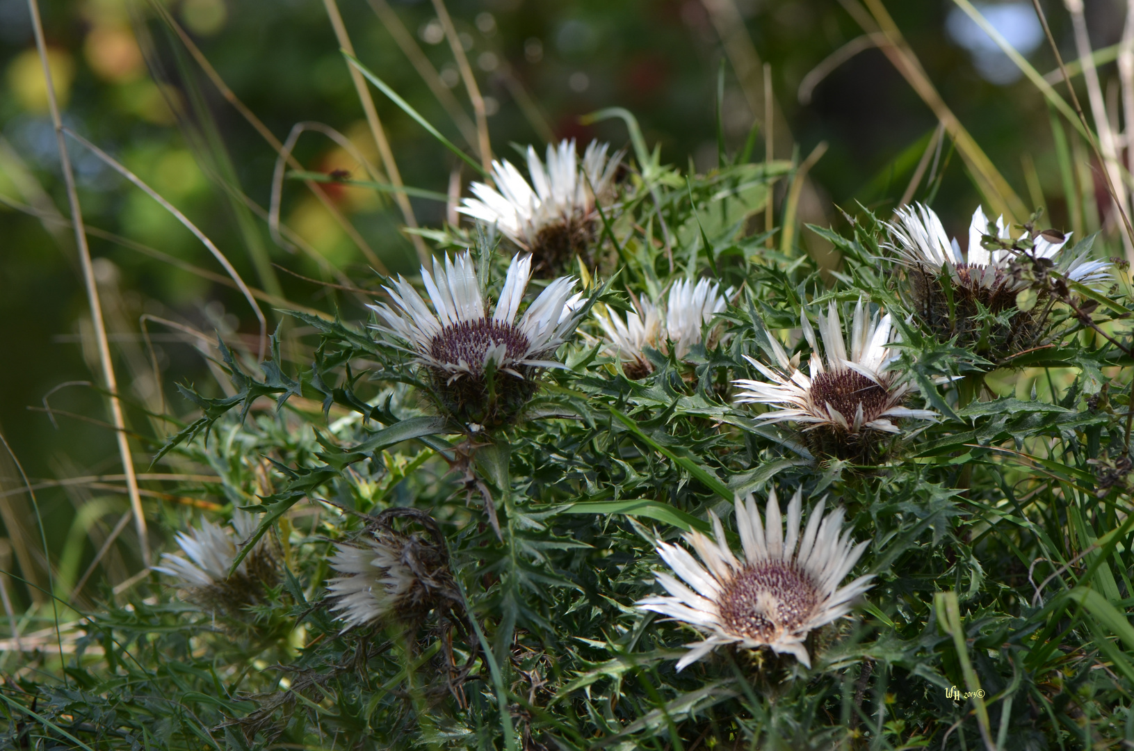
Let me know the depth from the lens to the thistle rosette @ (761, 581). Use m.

0.321 m.

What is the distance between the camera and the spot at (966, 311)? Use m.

0.356 m.

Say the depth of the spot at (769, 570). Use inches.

12.7 in.

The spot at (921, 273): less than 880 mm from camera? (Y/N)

Y.

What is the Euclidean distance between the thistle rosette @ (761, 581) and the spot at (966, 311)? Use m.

0.113 m.

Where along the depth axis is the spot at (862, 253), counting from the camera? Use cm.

36.7 cm.

